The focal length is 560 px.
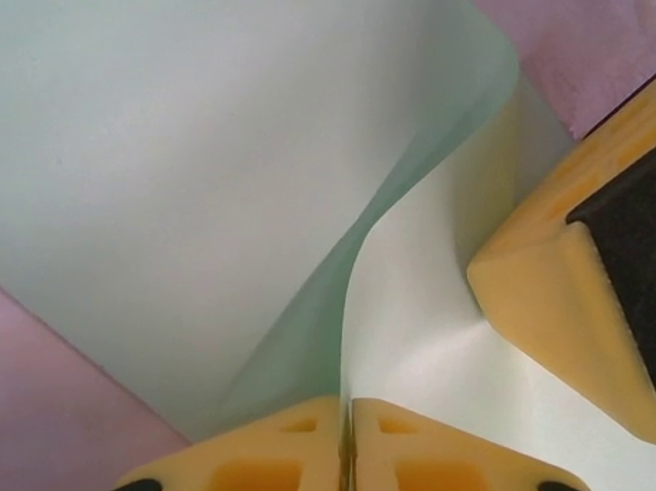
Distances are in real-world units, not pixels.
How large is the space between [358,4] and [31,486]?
93 mm

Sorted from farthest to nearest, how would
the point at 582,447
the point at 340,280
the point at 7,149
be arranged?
the point at 582,447
the point at 340,280
the point at 7,149

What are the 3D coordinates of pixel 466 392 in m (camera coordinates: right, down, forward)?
(0.027, 0.029, 0.110)

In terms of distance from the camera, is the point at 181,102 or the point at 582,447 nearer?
the point at 181,102

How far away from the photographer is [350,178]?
3.90 inches

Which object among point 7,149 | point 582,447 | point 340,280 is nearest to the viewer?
point 7,149

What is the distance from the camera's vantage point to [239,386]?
3.58 inches

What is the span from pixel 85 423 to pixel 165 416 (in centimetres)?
1.1

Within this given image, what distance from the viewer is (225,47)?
90 mm

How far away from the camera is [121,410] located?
83mm

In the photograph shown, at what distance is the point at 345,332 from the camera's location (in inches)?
3.87

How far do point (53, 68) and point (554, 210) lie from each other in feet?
0.257

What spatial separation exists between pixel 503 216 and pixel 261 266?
0.053 m

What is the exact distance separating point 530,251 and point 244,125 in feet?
0.162

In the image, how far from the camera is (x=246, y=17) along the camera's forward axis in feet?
0.301

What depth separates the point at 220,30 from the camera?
90mm

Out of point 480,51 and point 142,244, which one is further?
point 480,51

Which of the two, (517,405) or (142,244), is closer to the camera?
(142,244)

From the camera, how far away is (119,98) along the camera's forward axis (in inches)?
3.29

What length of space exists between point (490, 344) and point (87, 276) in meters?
0.076

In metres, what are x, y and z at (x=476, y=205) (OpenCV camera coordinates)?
(0.030, -0.008, 0.111)

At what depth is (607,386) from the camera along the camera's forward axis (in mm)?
80

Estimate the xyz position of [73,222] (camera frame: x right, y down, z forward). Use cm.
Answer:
(-3.7, -0.3, 8.1)
